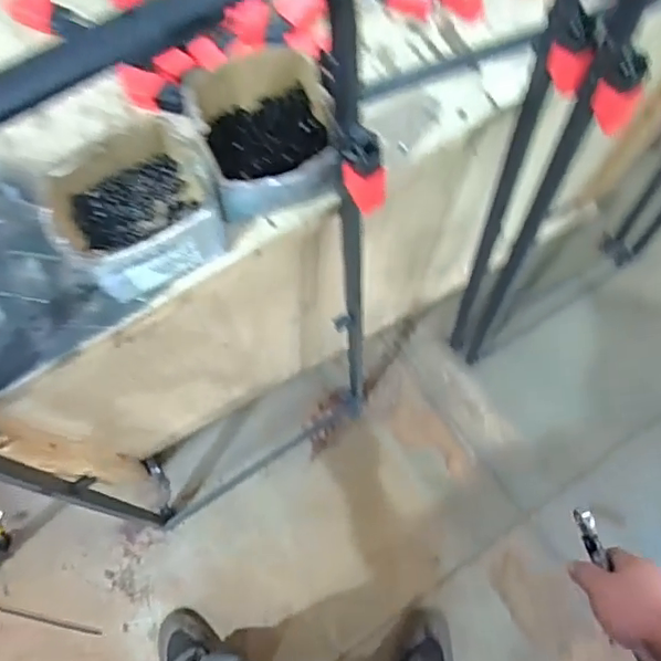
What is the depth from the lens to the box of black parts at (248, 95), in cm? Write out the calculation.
Edge pixels: (242, 56), (296, 204)
Actual span parallel to the image plane ≈ 17.2 cm
Span in pixels = √((296 - 242)² + (204 - 56)²) = 158 px
Focal length ≈ 630 px
Depth = focal length · actual span / span in pixels = 630 · 17.2 / 158 = 68.6 cm
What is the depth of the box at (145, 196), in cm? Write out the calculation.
Edge pixels: (48, 235), (203, 161)
Actual span parallel to the image plane ≈ 18.0 cm
Span in pixels = √((203 - 48)² + (235 - 161)²) = 172 px
Depth = focal length · actual span / span in pixels = 630 · 18.0 / 172 = 65.9 cm
